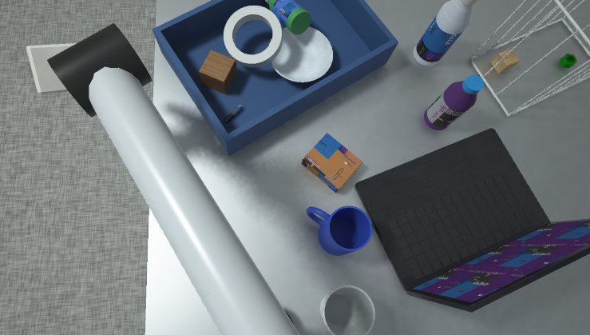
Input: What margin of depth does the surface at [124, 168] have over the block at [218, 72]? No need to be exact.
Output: 907 millimeters
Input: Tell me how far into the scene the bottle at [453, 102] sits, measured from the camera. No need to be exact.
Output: 682 millimeters
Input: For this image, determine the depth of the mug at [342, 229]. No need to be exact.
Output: 696 millimeters
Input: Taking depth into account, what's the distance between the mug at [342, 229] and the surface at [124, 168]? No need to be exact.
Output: 1233 millimeters
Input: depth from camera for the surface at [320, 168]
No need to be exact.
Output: 699 millimeters
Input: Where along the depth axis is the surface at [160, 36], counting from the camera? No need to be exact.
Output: 695 millimeters
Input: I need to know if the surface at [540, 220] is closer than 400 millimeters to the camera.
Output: no
